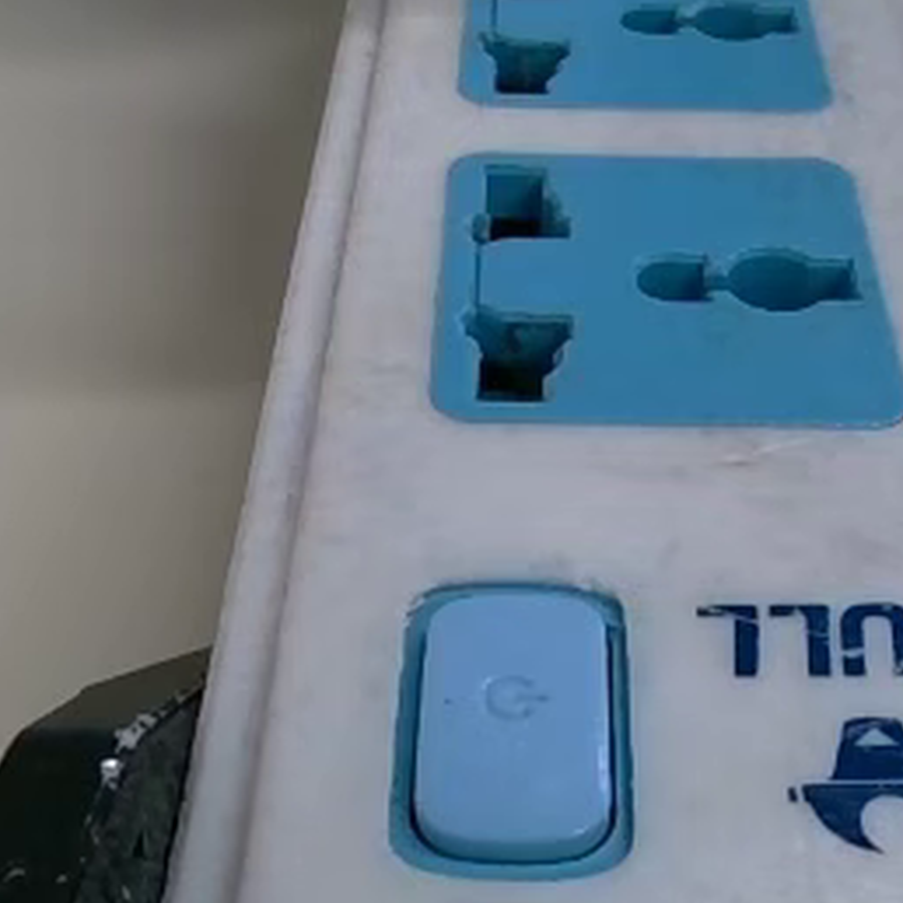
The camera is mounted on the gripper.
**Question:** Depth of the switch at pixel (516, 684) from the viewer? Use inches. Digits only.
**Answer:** 3.0

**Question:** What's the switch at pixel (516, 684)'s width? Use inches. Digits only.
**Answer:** 0.4

